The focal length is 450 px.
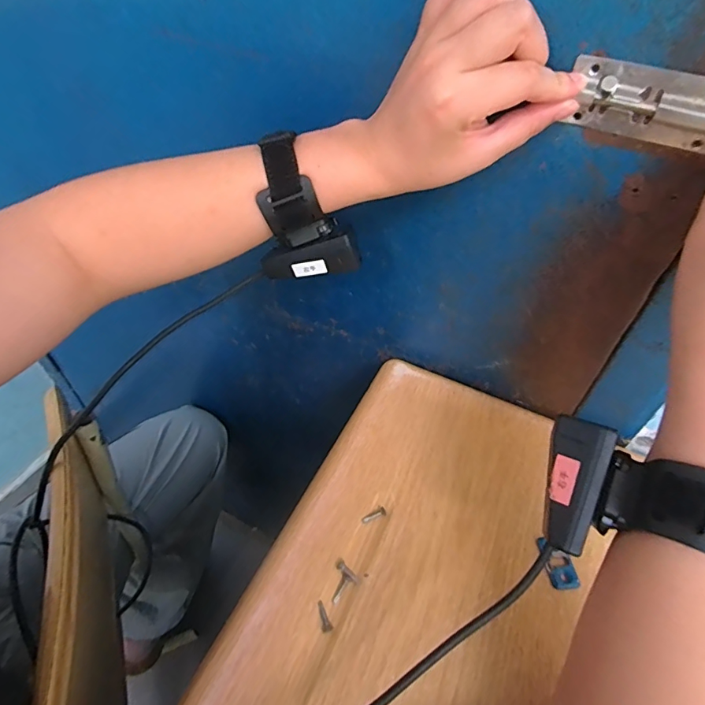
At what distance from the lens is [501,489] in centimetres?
34.6

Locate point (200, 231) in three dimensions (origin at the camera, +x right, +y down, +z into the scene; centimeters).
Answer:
(-9.2, -7.4, 27.1)

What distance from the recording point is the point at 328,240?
306 mm

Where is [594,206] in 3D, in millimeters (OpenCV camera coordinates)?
(152, -92, 273)

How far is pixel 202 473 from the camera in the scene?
66.1 cm

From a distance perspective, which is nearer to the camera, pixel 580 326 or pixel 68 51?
pixel 580 326

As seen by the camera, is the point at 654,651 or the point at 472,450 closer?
the point at 654,651

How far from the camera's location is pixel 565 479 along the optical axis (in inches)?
9.18

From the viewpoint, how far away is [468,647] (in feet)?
0.906

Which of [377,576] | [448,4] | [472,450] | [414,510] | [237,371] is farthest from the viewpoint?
[237,371]

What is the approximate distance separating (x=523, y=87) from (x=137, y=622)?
84.4 centimetres

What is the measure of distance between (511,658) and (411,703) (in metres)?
0.067

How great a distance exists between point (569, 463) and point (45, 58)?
83.3cm

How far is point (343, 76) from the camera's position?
0.283 meters

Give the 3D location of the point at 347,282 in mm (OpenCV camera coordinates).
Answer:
(-4, -66, 418)

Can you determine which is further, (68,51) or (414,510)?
(68,51)

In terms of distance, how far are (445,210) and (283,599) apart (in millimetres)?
286

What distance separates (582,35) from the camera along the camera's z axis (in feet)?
0.730

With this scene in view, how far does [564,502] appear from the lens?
0.230m

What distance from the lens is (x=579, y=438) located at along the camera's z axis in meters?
0.236

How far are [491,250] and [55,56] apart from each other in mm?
706

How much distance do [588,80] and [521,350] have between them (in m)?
0.202

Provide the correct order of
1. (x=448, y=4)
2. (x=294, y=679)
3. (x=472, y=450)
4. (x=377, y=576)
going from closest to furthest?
(x=448, y=4) → (x=294, y=679) → (x=377, y=576) → (x=472, y=450)
